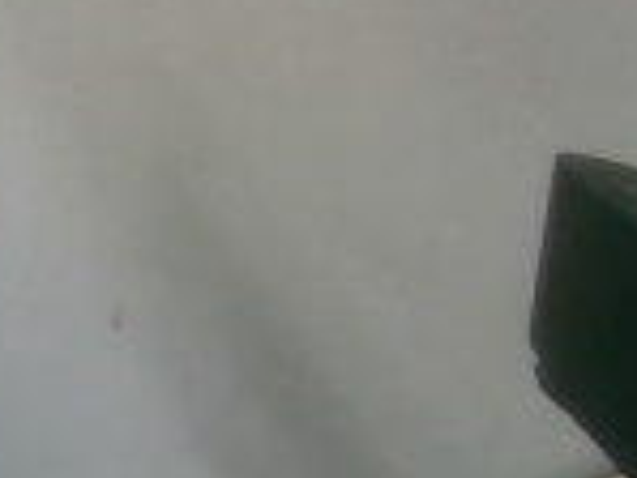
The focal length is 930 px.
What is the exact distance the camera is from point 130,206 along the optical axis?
167 mm

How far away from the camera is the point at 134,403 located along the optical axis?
0.534 feet

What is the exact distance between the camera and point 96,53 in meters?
0.170

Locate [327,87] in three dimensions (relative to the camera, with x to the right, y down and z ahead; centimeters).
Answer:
(0.1, -2.9, 17.7)

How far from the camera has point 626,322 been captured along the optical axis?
91mm

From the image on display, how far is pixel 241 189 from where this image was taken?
0.172 metres

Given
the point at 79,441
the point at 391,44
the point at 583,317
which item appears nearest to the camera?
the point at 583,317

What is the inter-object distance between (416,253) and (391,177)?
0.049 feet

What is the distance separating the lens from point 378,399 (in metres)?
0.171

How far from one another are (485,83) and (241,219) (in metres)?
0.054

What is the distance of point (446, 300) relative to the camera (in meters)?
0.175

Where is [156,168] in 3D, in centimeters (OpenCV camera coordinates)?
(-3.0, -1.3, 16.9)

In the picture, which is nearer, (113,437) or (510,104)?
(113,437)

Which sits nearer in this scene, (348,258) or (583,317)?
(583,317)

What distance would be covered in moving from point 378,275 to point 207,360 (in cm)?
3.5

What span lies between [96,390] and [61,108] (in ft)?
0.170

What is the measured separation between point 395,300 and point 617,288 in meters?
0.084

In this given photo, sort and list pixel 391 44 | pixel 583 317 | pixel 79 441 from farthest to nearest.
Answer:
pixel 391 44, pixel 79 441, pixel 583 317

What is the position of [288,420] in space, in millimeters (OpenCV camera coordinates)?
(-6, 31, 167)

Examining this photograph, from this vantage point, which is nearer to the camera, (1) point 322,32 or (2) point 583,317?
(2) point 583,317

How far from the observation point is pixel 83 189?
0.546 ft

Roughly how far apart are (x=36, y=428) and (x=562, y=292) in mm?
98

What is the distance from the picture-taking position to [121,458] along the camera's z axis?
161 mm
